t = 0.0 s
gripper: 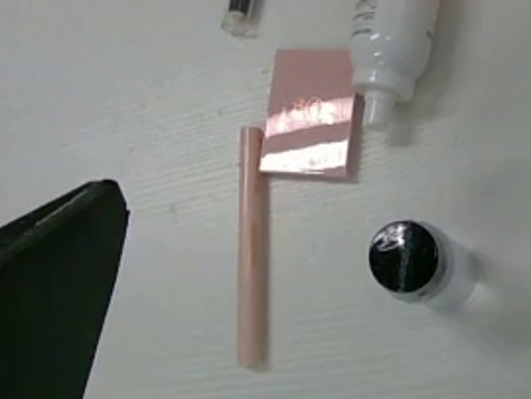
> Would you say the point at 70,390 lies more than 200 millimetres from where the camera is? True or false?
False
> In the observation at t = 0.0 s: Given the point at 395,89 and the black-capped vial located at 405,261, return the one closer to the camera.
The black-capped vial located at 405,261
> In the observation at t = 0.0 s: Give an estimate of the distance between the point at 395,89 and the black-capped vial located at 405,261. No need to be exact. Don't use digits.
One hundred thirteen millimetres
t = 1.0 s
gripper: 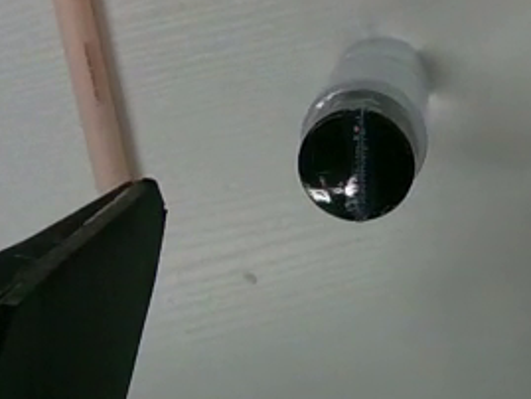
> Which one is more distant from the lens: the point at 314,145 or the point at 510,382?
The point at 510,382
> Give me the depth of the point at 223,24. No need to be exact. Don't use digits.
Two hundred seventy-six millimetres
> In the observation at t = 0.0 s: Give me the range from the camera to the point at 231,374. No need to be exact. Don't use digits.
Four hundred thirty-six millimetres
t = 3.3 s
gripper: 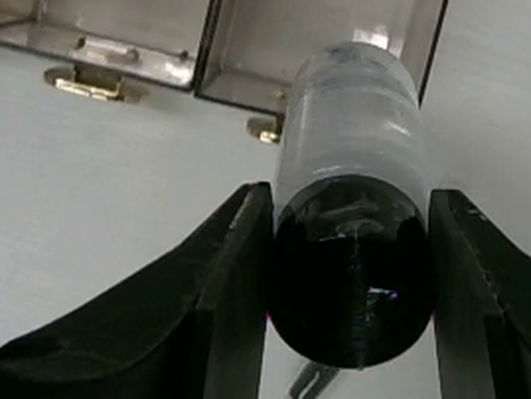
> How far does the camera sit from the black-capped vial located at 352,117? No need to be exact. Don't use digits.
One hundred sixty-five millimetres
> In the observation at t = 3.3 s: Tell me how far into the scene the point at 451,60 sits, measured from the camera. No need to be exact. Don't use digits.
Three hundred twenty-four millimetres
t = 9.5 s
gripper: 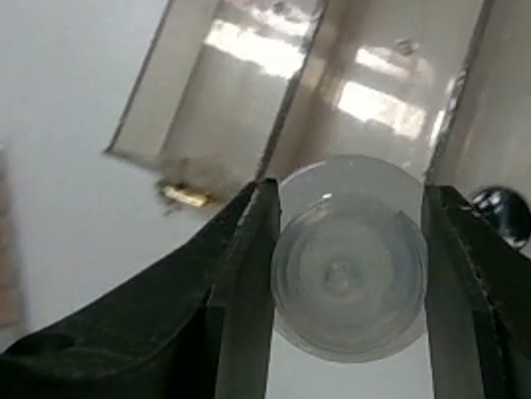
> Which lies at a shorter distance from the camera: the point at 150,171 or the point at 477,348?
The point at 477,348
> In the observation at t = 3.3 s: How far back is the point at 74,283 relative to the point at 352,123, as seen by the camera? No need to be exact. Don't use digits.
Two hundred one millimetres
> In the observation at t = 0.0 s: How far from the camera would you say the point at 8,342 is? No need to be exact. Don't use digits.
One hundred eleven millimetres
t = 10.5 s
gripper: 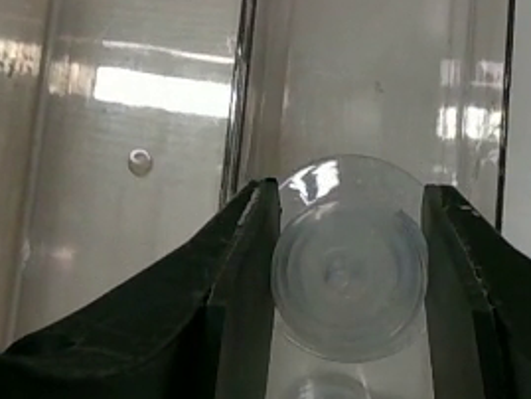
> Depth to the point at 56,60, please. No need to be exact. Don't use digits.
Two hundred eighty-six millimetres
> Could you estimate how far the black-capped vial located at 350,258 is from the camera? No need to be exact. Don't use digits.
One hundred thirty-one millimetres
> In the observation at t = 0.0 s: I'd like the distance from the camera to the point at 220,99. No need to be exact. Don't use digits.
Four hundred sixty-seven millimetres
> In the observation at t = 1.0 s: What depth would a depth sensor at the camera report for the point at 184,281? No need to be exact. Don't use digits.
Three hundred seventeen millimetres
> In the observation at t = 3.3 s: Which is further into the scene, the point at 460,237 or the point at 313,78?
The point at 313,78
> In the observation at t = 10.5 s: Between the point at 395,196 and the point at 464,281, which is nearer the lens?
The point at 464,281
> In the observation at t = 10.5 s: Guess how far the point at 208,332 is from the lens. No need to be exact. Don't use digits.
Eighty-three millimetres
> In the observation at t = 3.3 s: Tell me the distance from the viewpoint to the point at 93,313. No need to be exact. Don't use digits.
Ninety-one millimetres
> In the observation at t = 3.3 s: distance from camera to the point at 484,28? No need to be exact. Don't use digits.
Three hundred nineteen millimetres
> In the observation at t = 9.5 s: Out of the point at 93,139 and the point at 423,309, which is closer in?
The point at 423,309
